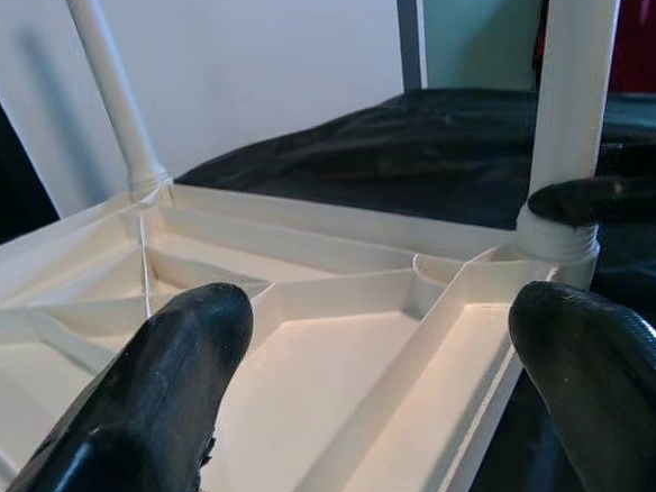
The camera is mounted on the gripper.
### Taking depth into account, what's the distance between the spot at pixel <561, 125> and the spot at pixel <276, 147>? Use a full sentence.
As the crow flies, the spot at pixel <561, 125> to the spot at pixel <276, 147> is 46.4 cm.

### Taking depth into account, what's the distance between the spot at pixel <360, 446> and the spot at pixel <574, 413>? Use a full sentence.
As the crow flies, the spot at pixel <360, 446> to the spot at pixel <574, 413> is 11.4 cm.

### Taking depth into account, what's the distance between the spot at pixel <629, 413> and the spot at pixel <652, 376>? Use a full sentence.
As the crow flies, the spot at pixel <629, 413> to the spot at pixel <652, 376> is 0.7 cm.

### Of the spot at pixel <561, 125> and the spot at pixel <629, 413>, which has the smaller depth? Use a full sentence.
In the comparison between the spot at pixel <561, 125> and the spot at pixel <629, 413>, the closer to the camera is the spot at pixel <629, 413>.

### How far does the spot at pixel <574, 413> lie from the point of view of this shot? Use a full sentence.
The camera depth at the spot at pixel <574, 413> is 7.8 cm.

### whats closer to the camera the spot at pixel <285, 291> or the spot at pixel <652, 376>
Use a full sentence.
Depth-wise, of the spot at pixel <285, 291> and the spot at pixel <652, 376>, the nearer is the spot at pixel <652, 376>.

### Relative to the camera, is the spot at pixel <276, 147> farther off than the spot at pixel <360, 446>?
Yes

